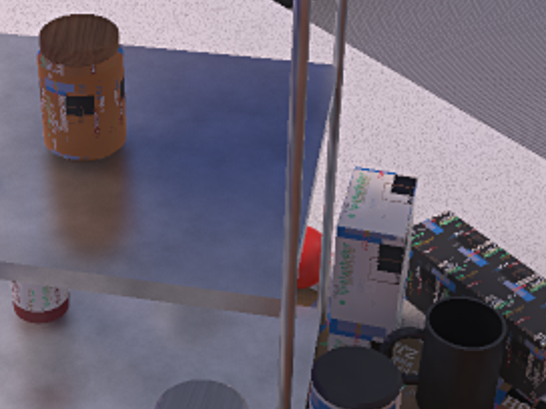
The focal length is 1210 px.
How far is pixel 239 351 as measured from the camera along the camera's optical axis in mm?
1160

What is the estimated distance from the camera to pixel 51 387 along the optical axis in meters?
1.111

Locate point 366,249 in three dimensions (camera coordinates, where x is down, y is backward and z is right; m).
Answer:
(0.039, -1.080, 0.081)

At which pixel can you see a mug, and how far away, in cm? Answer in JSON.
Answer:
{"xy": [452, 369], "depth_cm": 107.7}

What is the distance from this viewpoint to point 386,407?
0.991 m

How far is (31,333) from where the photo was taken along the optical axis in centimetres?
116.8

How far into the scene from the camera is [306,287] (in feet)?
4.094

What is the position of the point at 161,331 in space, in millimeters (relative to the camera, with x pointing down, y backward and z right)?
(123, -1178, -108)

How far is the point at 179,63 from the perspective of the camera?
1.045m

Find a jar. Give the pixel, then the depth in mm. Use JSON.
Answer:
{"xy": [81, 87], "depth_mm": 872}

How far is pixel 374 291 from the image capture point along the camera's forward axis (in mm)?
1105

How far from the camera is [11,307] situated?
1197mm
